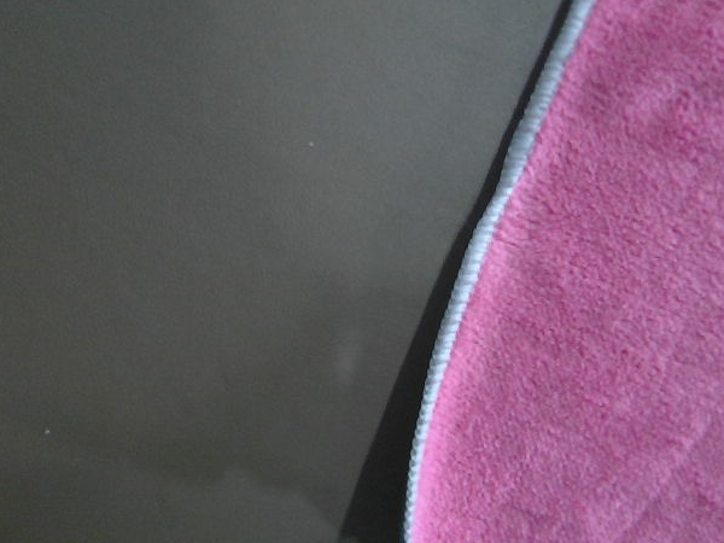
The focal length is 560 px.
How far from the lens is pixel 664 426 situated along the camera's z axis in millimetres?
178

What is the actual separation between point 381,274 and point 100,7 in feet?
0.34

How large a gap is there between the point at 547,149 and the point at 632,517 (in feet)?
0.40

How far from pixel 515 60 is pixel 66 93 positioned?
0.12 metres

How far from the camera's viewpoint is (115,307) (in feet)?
0.52

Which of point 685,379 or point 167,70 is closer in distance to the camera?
point 167,70

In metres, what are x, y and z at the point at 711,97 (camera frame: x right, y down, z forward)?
(0.106, -0.053, 0.170)

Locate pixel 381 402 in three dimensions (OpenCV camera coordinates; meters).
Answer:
(0.006, 0.039, 0.168)

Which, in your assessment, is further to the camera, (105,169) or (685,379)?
(685,379)

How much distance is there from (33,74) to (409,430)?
144 mm

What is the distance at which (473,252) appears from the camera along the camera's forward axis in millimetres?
167

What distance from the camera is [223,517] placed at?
0.17 m

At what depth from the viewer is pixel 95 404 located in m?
0.16

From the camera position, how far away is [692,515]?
0.598 feet

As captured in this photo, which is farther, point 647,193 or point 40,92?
point 647,193

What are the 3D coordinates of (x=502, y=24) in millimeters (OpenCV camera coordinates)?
(40, -71, 162)

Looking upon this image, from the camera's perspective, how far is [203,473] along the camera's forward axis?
0.538ft

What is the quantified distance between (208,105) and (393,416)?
0.10 metres

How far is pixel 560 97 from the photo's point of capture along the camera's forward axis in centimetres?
16.5

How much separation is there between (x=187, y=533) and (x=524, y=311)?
0.395 feet

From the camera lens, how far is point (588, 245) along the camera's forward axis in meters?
0.17
